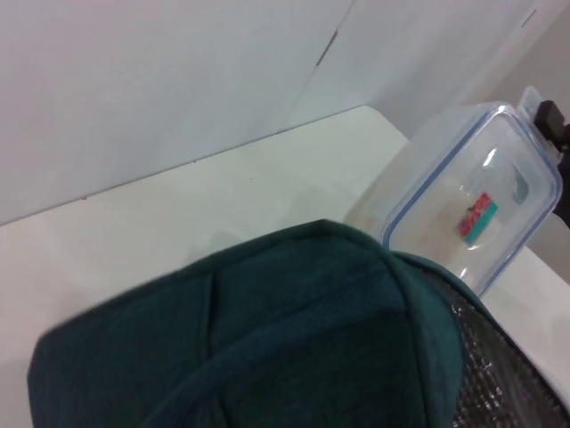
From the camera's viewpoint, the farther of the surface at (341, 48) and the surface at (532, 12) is the surface at (532, 12).
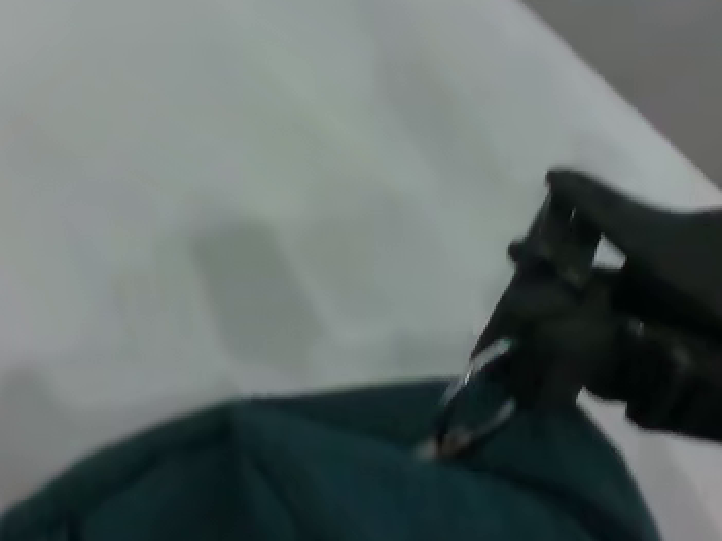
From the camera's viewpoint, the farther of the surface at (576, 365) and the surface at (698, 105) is the surface at (698, 105).
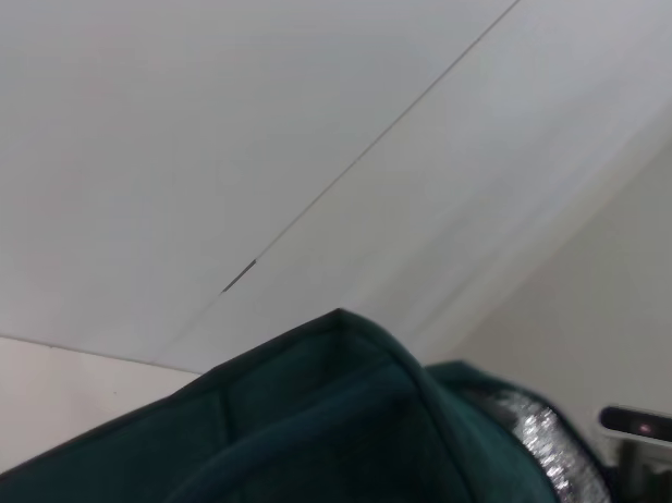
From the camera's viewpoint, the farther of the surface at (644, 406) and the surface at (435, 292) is the surface at (644, 406).
